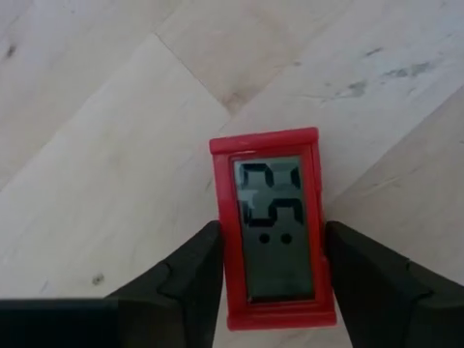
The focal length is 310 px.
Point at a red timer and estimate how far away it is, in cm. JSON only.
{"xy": [266, 162], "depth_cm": 9.7}
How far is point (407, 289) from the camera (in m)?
0.062
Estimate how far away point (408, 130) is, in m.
0.105
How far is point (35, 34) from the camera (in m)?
0.124
